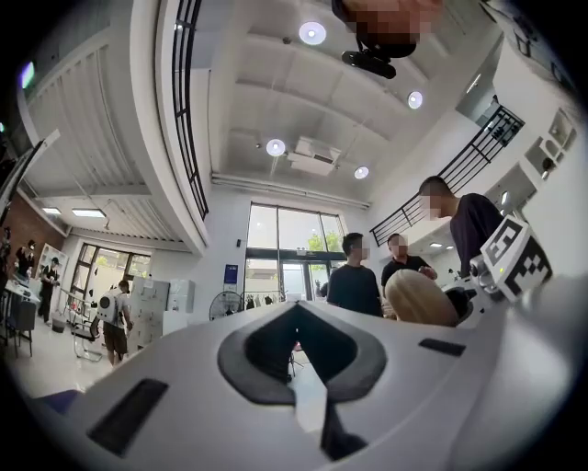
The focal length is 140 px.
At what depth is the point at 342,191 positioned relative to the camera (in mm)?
5707

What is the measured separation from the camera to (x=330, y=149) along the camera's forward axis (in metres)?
3.840

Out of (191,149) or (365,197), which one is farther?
(365,197)

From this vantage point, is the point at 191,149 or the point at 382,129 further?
the point at 382,129

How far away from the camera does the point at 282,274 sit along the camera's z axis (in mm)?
3741

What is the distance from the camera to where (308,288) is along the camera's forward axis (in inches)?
151.20

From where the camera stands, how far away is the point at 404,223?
3.908 metres

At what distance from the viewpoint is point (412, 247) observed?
3.588 m

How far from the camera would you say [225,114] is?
2.971 meters

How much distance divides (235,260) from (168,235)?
1797mm

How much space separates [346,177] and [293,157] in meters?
2.735

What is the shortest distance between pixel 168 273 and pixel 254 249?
2.282m

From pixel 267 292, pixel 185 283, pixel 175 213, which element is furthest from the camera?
pixel 267 292

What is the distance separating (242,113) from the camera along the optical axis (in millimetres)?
3161

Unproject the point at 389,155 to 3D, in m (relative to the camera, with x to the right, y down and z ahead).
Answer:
(3.660, -3.127, 4.365)

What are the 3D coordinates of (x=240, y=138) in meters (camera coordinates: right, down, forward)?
(-1.751, -3.082, 3.730)

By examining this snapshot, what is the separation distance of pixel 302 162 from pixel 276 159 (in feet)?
2.767
